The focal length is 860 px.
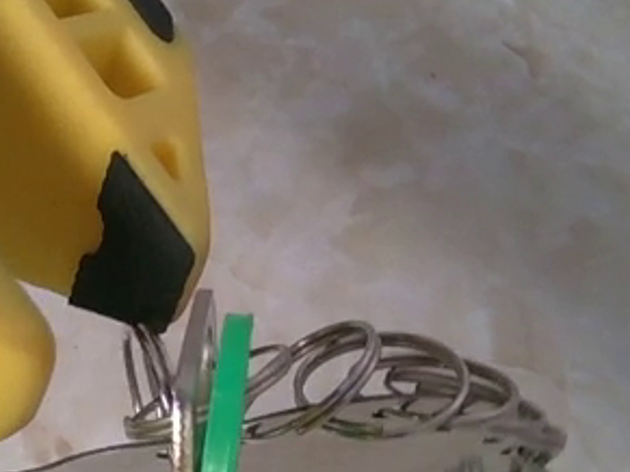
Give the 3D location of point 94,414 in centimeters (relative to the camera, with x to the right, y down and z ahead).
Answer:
(-9.6, 7.8, 36.1)

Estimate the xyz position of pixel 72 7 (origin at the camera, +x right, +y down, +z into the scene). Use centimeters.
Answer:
(-3.2, -3.0, 11.0)

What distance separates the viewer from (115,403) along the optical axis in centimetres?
36.3

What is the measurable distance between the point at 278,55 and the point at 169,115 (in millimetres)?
371

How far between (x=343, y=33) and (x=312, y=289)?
6.20 inches

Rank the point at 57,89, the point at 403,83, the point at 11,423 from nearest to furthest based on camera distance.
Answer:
the point at 11,423
the point at 57,89
the point at 403,83

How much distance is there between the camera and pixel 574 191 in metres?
0.43

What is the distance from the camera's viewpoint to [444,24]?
479 millimetres

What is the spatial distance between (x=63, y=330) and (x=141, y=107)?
29.9cm

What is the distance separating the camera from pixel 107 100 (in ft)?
0.32

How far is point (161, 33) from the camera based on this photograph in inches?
4.46

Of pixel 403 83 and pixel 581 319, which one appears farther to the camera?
pixel 403 83

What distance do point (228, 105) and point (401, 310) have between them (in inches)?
5.70

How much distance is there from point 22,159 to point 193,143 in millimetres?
22

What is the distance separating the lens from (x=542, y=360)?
0.38m

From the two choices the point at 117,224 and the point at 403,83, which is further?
the point at 403,83

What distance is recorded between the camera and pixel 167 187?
0.10 meters

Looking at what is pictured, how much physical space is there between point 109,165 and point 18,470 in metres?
0.29

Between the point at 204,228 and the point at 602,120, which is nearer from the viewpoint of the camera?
the point at 204,228

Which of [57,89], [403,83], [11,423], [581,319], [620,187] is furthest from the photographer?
[403,83]

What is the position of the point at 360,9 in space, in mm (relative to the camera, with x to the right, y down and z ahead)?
(24, -126, 485)

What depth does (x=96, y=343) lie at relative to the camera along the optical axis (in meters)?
0.38

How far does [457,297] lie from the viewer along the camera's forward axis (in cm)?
39.6
